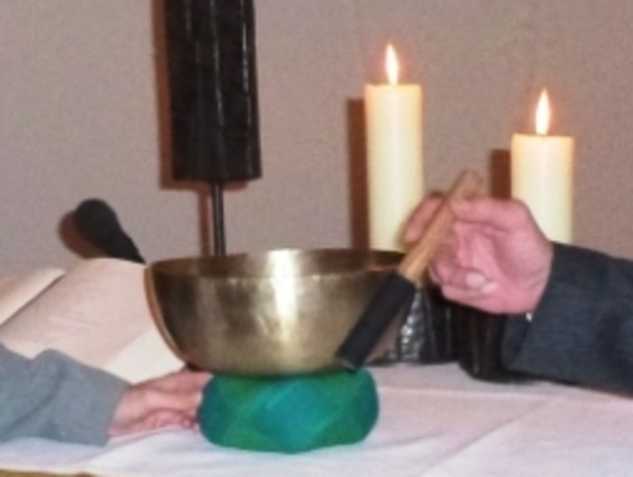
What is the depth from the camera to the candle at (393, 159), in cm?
56.5
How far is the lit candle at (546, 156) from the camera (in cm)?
52.5
